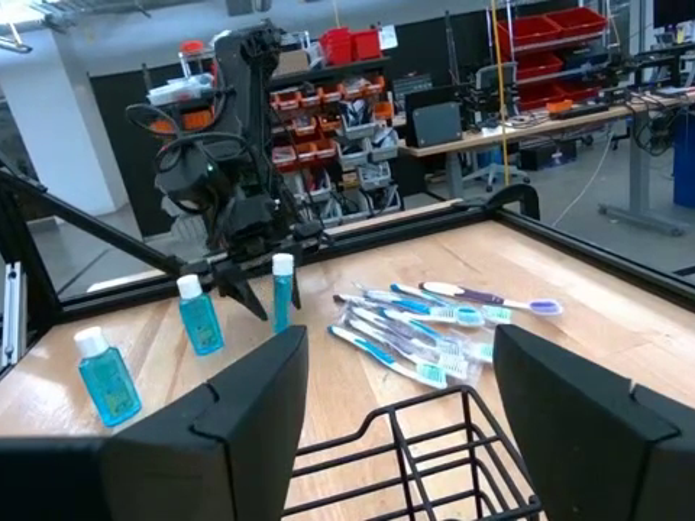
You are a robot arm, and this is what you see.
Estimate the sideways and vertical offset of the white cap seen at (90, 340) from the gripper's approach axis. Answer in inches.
left: 9.7, down: 6.0

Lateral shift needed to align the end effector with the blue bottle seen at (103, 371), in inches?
left: 9.4

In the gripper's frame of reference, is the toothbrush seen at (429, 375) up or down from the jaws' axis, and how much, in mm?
down: 174

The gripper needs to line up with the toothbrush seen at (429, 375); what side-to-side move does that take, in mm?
right: 52

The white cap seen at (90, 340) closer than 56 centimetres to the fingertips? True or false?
true

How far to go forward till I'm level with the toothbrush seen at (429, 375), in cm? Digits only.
24.3

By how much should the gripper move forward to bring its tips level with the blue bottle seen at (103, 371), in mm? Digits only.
260

